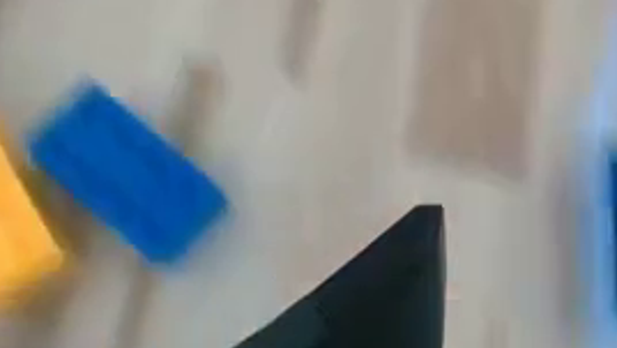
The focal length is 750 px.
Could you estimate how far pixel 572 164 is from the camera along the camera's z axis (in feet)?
0.879

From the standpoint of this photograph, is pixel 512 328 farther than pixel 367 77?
No

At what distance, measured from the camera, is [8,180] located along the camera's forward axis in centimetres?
26.8

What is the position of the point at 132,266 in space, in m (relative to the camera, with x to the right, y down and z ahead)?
(-0.058, 0.031, 0.278)

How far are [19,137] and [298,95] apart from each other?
0.100m

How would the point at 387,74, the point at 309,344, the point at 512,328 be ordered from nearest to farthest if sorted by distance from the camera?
the point at 309,344 → the point at 512,328 → the point at 387,74

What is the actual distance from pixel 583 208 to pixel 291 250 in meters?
0.107

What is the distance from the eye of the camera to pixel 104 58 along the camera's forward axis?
0.300 metres

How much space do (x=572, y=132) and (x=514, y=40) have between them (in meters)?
0.044

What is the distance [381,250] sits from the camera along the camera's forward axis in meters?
0.088

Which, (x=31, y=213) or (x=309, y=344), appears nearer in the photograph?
(x=309, y=344)

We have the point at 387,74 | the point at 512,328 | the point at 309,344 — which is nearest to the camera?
the point at 309,344

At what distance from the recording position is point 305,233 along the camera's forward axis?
0.899ft

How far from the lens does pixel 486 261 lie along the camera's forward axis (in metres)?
0.263

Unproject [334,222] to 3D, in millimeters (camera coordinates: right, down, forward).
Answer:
(11, 17, 274)

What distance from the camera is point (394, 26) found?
11.43 inches

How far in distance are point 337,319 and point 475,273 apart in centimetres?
20.1

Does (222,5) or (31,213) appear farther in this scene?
(222,5)

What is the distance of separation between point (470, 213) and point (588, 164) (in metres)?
0.049

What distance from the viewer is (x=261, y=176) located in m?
0.281

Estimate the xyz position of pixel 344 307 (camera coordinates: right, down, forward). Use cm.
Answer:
(0.4, 1.3, 7.4)

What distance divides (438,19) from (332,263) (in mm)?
103

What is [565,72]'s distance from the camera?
27.7 cm
